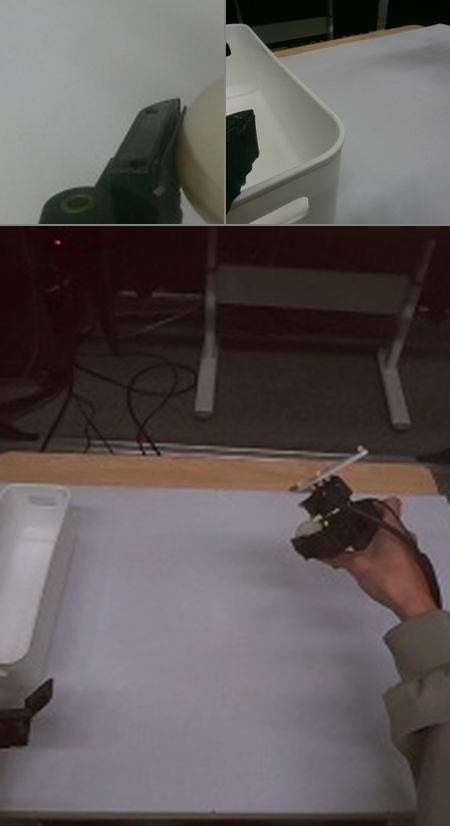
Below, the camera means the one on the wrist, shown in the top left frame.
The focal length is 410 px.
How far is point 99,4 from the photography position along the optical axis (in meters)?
0.251

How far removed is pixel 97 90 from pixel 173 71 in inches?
1.71

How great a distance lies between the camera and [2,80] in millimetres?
246

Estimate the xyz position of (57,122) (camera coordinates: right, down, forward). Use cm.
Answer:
(-2.7, 0.6, 23.6)

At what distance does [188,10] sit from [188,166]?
17.3cm

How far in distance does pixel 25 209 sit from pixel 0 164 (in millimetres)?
27

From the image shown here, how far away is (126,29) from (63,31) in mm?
35

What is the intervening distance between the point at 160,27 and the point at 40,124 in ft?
0.281

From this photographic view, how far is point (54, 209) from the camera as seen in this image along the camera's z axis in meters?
0.074

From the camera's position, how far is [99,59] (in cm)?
24.2

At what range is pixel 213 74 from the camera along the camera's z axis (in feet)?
0.760

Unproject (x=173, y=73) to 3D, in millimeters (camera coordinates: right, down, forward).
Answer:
(35, -22, 235)

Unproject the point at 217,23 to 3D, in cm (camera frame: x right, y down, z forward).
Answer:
(6.2, -5.3, 23.9)

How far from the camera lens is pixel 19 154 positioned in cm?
23.4

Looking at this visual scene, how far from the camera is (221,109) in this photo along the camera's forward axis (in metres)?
0.086

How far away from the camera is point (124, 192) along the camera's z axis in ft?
0.251

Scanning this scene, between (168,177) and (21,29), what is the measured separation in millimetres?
188

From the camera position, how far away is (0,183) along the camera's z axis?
23.2 cm
